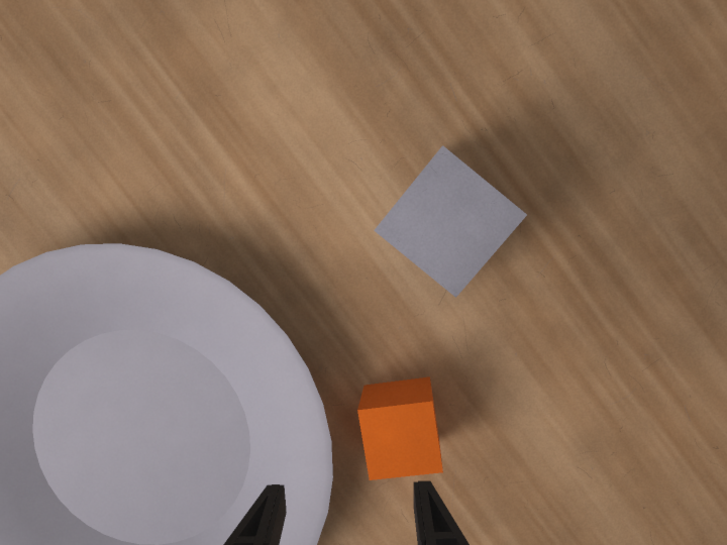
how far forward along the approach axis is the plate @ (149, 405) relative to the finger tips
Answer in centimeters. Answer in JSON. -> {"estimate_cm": 7.4}
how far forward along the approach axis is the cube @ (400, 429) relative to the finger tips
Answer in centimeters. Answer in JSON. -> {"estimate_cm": 4.4}
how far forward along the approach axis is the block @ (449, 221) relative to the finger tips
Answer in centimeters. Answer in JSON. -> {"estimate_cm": 4.3}
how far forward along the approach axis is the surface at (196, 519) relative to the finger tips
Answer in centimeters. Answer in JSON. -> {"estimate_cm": 6.7}
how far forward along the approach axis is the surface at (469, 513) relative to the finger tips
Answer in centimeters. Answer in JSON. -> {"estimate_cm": 6.3}
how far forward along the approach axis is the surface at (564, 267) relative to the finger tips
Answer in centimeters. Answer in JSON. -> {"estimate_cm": 7.3}
